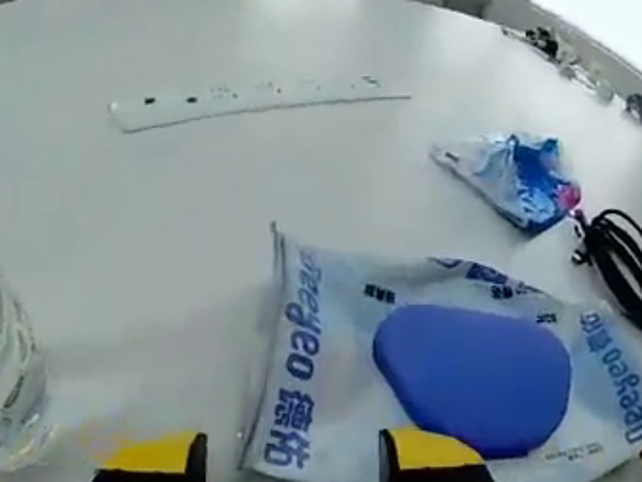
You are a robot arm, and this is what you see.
If you measured straight from pixel (604, 31) to pixel (446, 237) with a ruler, what would you get?

about 94.4 inches

If you measured straight from pixel (80, 48) to pixel (334, 366) with a ruler, what would you get?

about 15.9 inches

If you measured straight from pixel (361, 376) to pixel (328, 119) with a ruler, what would you get?

about 8.7 inches

Between pixel (604, 31) and pixel (269, 162), what's closest to the camera?

pixel (269, 162)

How big is the depth gap between pixel (328, 119) and pixel (446, 237)?

about 2.8 inches

